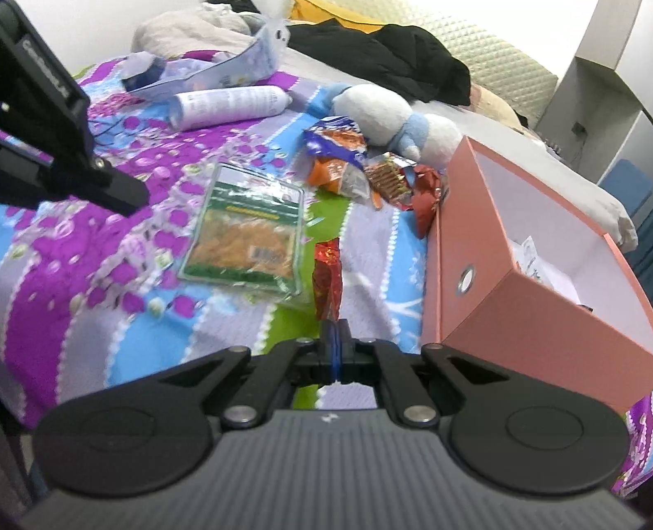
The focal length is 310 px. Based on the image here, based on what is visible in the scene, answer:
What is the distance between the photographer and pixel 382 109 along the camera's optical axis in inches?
16.96

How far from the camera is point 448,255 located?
0.913 feet

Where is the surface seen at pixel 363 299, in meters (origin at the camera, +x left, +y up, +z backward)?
(-0.032, -0.030, -0.265)

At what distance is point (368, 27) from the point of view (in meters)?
1.33

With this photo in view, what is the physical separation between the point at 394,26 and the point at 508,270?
980 millimetres

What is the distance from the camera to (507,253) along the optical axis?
0.17 metres

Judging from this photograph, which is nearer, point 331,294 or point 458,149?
point 331,294

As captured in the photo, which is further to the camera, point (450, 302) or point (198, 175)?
point (198, 175)

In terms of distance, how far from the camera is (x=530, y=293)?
0.16 m

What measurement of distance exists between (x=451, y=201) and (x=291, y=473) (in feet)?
1.13

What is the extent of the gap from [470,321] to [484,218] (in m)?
0.09

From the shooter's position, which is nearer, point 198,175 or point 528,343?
point 528,343

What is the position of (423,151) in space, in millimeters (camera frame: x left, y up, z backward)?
(-156, 182, -451)

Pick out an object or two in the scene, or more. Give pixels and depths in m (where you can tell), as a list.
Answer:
- blue-orange bag (335, 141): 0.384 m
- white cylinder bottle (227, 107): 0.401 m
- plush toy (392, 114): 0.436 m
- torn pale bag (227, 69): 0.379 m
- red foil snack (326, 272)
- open pink box (462, 250): 0.248 m

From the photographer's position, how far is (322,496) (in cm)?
3.7

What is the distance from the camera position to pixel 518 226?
43.2cm

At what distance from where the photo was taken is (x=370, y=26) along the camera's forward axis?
1.33 metres

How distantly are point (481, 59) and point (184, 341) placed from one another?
207.2cm
